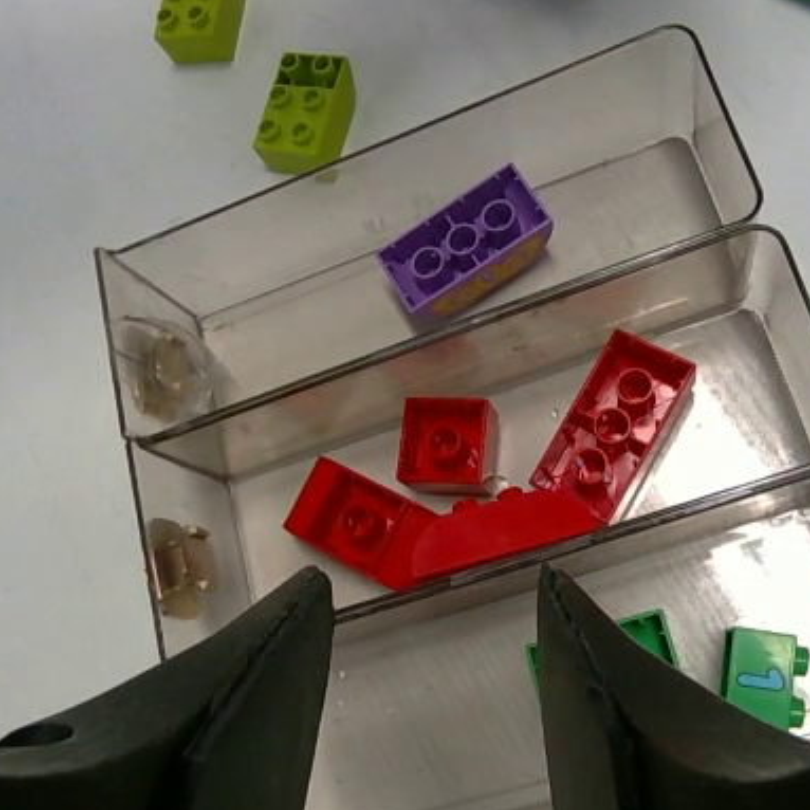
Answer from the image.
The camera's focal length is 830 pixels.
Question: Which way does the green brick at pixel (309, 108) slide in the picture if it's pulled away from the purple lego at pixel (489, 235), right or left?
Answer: Left.

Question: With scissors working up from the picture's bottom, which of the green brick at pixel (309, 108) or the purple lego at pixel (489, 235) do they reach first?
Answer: The purple lego.

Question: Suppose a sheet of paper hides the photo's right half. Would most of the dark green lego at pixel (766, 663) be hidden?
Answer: Yes.

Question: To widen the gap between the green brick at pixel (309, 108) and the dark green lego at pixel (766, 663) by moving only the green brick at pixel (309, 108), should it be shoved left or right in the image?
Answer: Left.

